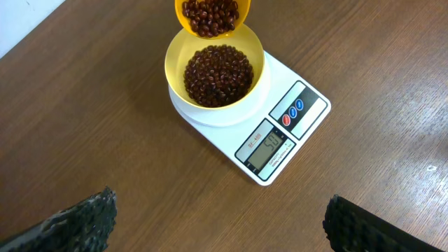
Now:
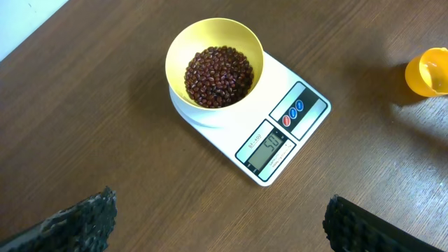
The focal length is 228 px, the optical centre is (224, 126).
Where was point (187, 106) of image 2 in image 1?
[186, 105]
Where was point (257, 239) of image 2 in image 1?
[257, 239]
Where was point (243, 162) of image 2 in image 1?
[243, 162]
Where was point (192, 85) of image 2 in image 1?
[192, 84]
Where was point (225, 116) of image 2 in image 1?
[224, 115]
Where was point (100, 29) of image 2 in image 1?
[99, 28]
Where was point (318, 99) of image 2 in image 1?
[318, 98]
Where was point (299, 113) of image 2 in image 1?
[299, 112]
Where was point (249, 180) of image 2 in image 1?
[249, 179]
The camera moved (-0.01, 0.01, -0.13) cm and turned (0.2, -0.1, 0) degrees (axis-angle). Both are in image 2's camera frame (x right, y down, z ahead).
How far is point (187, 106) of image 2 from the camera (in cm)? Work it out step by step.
In image 1: (186, 105)
Lens distortion: small
Corrected for the turn = (186, 105) rotated by (-0.2, 0.1, 0) degrees = (186, 106)
Parallax in x = 186 - 187 = -1 px, too small to triangulate
Estimated depth ~ 31.0 cm
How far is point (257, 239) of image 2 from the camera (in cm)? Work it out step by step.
In image 1: (257, 239)
Lens distortion: small
Corrected for the turn = (257, 239) rotated by (-0.2, 0.1, 0) degrees = (257, 240)
Parallax in y = 240 - 239 = 1 px, too small to triangulate
Estimated depth ~ 30.0 cm
